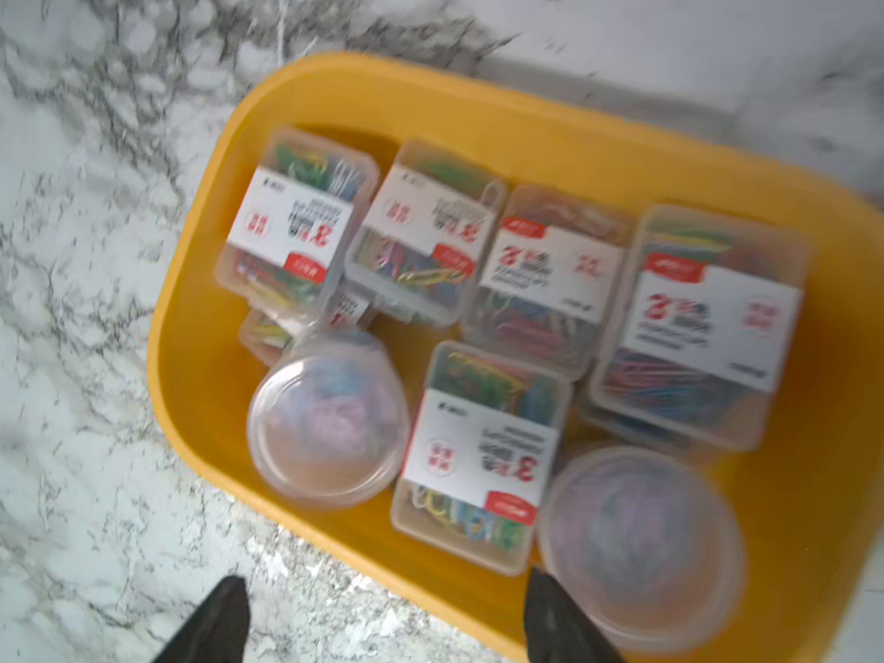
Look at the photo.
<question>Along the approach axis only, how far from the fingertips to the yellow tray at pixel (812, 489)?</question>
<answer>about 5.8 cm</answer>
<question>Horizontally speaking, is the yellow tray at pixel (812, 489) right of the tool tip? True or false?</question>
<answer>true</answer>
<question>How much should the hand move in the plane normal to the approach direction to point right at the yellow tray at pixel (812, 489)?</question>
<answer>right by 14.4 cm; down by 2.3 cm</answer>
